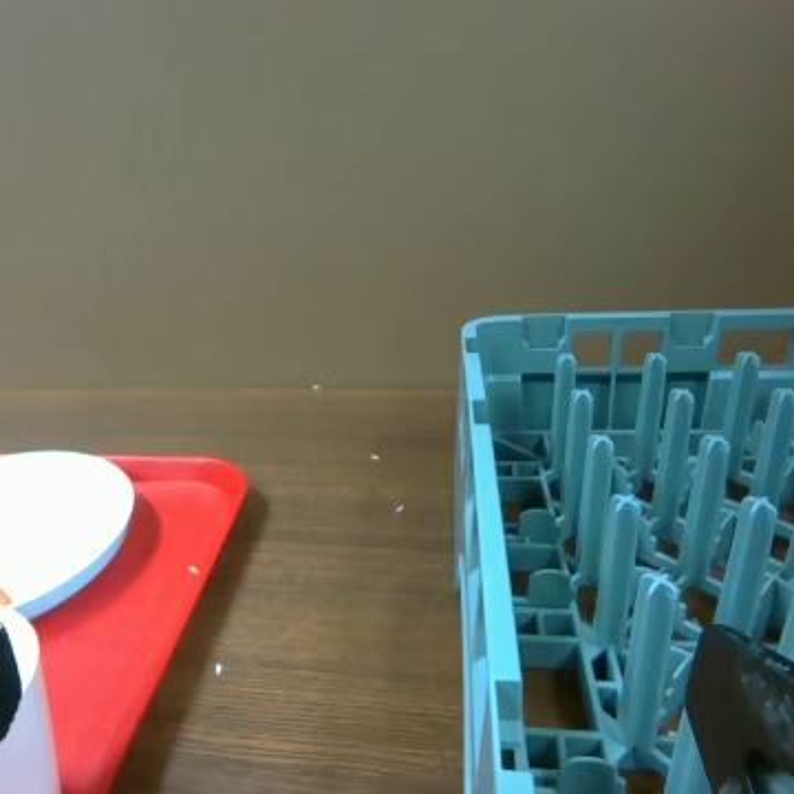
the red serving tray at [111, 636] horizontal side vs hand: Left.
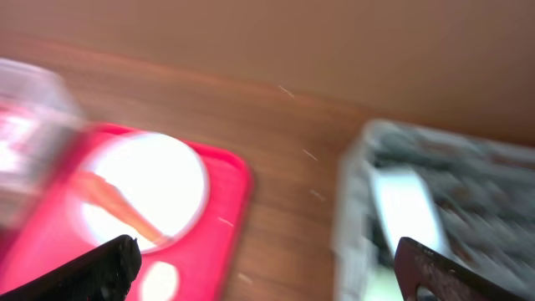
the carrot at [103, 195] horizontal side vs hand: Left.
